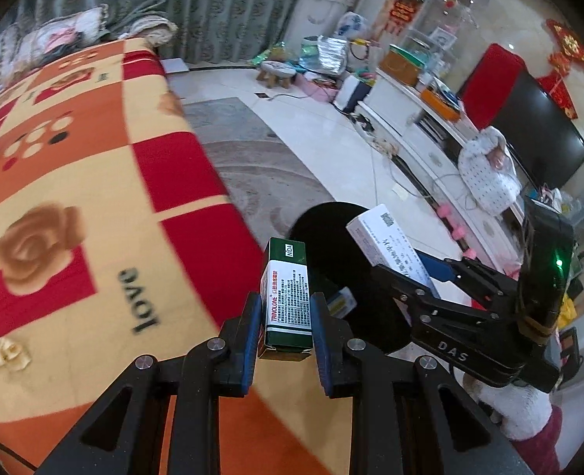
the surface at [293, 106] camera range	1.428 m
the surface at [251, 41] z-depth	1.605 m
the surface at [279, 349] depth from viewpoint	0.101 m
the surface at [211, 157] vs the surface at [318, 306] nearer	The surface at [318, 306]
the surface at [320, 169] distance to camera	1.122 m
the surface at [375, 164] depth (from camera)	1.334 m
